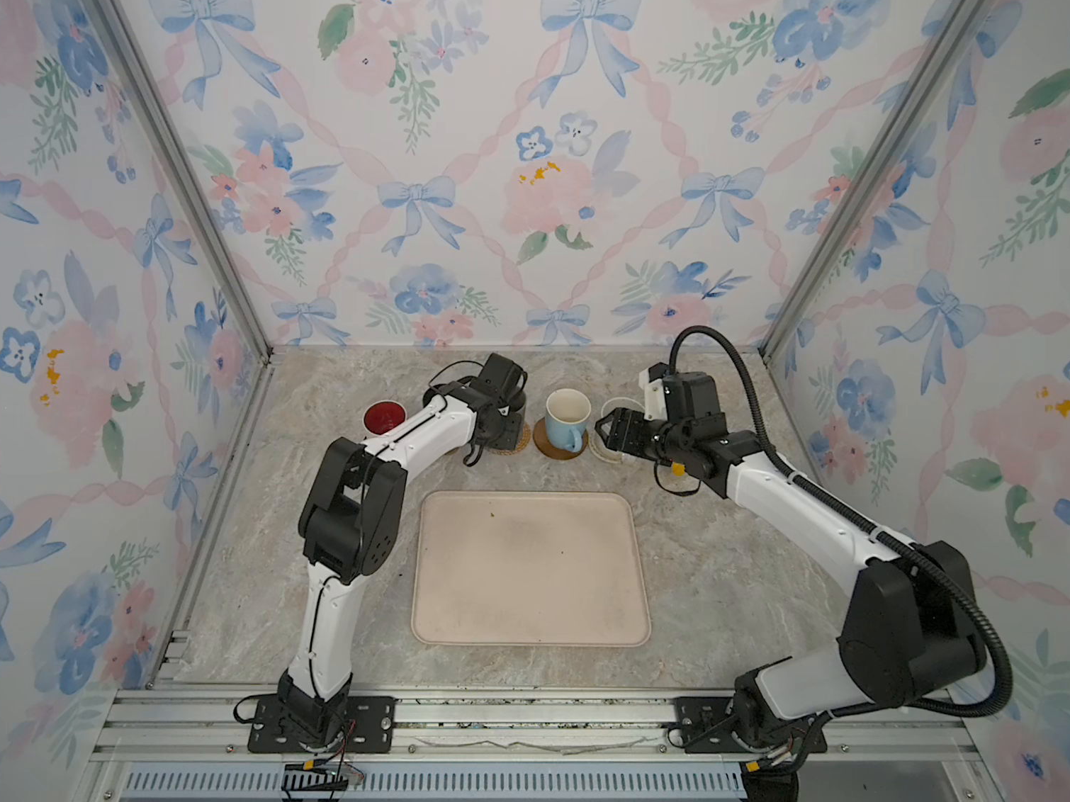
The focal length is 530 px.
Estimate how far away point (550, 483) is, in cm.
101.0
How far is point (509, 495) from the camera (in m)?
0.98
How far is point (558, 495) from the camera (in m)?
0.98
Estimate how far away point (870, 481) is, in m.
0.94
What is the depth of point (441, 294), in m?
1.15
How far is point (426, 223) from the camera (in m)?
1.03
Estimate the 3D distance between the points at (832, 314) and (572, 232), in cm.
54.8
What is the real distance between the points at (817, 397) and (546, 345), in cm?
58.1
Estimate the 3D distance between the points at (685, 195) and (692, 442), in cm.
54.6
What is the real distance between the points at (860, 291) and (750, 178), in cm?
29.1
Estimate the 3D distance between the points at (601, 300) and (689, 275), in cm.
18.5
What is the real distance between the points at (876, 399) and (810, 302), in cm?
27.4
